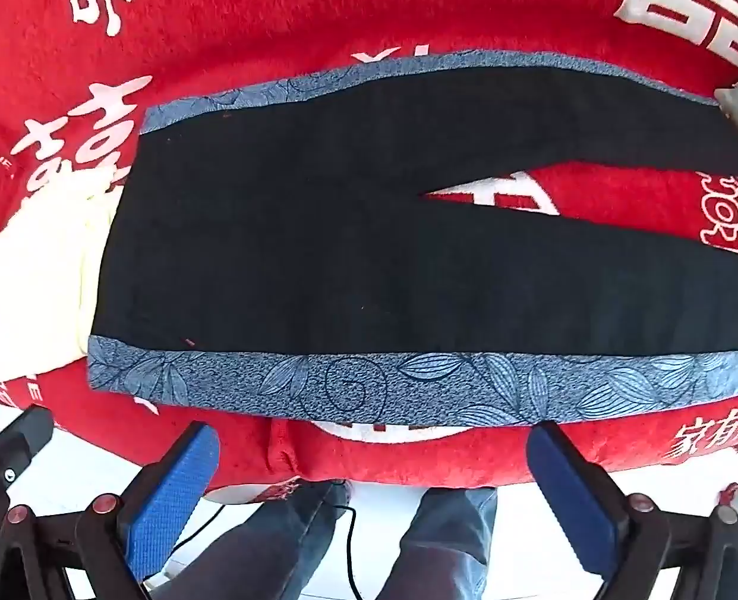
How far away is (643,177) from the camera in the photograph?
0.257 m

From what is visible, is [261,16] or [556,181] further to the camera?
[261,16]

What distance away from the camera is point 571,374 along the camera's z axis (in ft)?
0.787

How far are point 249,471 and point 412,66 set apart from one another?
0.412 m

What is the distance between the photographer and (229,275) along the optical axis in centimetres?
29.2

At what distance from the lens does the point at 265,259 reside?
0.294 m

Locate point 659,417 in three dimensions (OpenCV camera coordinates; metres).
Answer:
(0.249, 0.096, 0.229)

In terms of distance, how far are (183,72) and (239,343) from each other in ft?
1.317

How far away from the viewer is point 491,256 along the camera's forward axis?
0.262 metres

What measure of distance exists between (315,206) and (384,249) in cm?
7.4

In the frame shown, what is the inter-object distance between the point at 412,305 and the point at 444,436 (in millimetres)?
103

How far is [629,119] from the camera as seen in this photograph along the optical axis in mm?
267

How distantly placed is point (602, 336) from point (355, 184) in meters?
0.236

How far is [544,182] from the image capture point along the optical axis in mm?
274

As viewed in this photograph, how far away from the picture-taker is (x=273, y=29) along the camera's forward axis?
1.195ft

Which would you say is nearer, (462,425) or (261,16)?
(462,425)

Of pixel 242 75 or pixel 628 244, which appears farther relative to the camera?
pixel 242 75

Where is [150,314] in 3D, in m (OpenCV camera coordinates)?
(-0.199, 0.011, 0.292)

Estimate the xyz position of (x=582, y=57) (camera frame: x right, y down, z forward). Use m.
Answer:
(0.232, -0.272, 0.288)

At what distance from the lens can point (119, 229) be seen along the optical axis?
0.322 meters

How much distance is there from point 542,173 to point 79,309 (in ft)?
1.589
